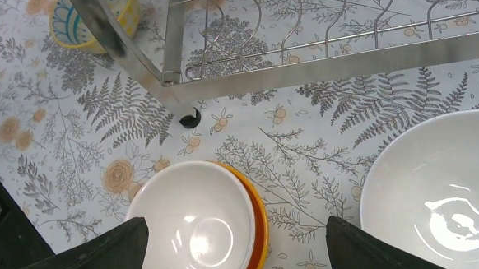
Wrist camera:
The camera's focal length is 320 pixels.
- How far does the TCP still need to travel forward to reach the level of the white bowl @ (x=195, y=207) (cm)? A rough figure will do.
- The white bowl @ (x=195, y=207) is 9 centimeters ahead.
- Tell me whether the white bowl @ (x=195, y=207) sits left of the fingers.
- yes
